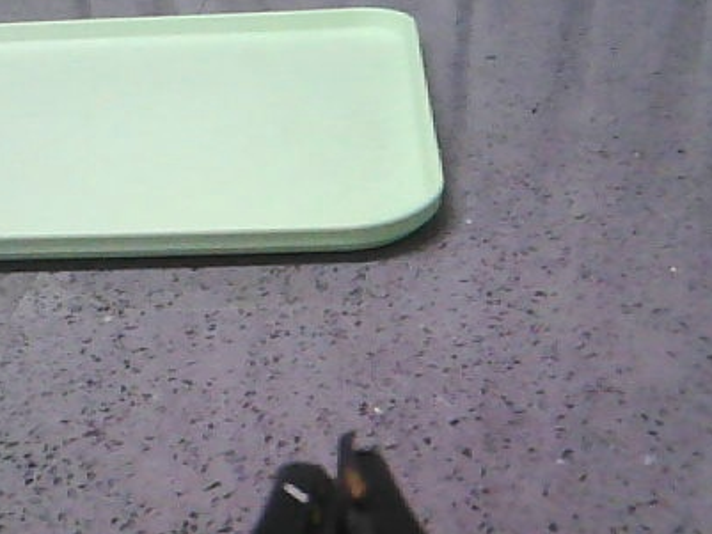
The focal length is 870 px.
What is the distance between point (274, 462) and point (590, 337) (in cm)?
9.7

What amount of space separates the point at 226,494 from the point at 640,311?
13.2 cm

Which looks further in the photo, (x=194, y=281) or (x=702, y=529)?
(x=194, y=281)

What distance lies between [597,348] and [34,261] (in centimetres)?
18.7

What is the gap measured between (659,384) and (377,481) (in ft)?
0.481

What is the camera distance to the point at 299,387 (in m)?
0.233

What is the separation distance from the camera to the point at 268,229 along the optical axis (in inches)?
11.10

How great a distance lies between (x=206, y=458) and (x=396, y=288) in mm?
89

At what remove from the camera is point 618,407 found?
0.730 ft

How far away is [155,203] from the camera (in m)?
0.326

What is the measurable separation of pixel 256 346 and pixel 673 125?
0.219 meters

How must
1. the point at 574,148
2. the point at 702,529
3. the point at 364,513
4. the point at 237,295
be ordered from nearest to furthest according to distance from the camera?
the point at 364,513, the point at 702,529, the point at 237,295, the point at 574,148

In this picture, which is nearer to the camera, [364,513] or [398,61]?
[364,513]

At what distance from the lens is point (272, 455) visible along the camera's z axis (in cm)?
21.1

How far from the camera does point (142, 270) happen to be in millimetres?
290

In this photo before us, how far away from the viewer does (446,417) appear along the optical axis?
0.222 m

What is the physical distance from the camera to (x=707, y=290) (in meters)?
0.267

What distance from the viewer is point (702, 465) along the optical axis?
0.204m

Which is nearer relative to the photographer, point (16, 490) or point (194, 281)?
point (16, 490)

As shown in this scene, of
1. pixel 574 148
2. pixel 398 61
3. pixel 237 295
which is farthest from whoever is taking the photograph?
pixel 398 61

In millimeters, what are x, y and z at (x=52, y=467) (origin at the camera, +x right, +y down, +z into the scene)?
(-74, 49, 210)

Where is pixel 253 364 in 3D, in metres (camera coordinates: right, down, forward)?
(-0.029, 0.027, 0.243)

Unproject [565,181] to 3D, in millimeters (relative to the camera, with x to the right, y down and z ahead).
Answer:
(78, -32, 334)
